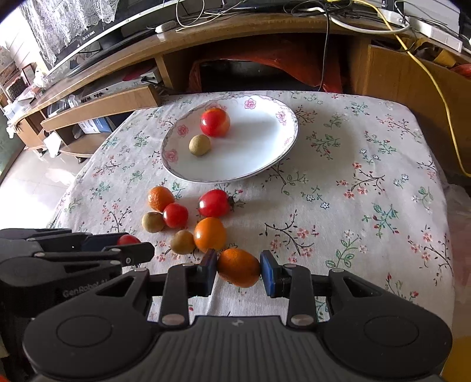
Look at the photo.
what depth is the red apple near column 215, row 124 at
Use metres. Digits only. 0.285
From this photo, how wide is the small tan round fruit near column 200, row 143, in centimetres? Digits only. 2.9
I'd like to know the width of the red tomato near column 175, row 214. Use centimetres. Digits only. 2.9
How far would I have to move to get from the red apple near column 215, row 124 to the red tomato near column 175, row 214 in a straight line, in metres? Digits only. 0.136
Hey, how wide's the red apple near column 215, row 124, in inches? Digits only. 1.6
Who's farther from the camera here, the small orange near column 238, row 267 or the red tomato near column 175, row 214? red tomato
